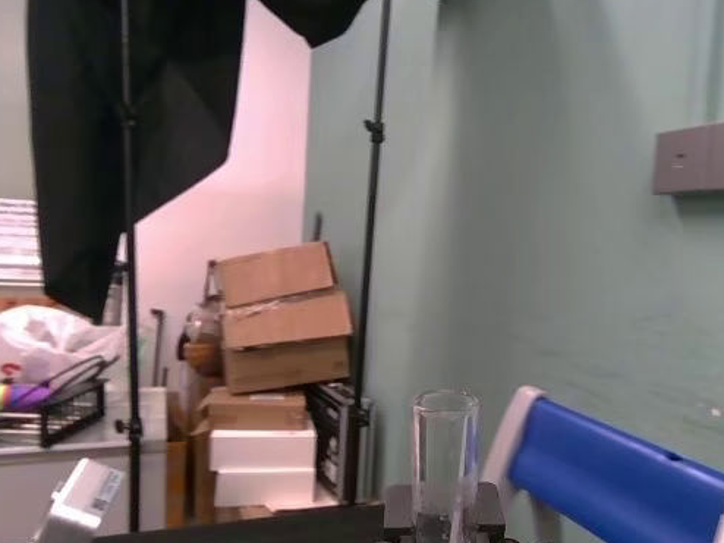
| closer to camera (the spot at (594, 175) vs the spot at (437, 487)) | spot at (437, 487) |
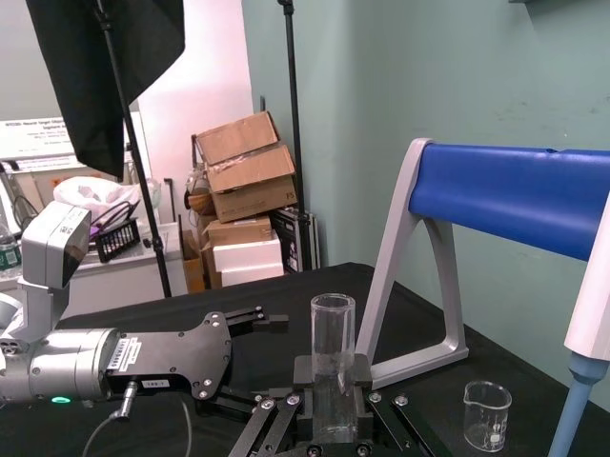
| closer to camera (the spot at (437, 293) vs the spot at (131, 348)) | spot at (131, 348) |
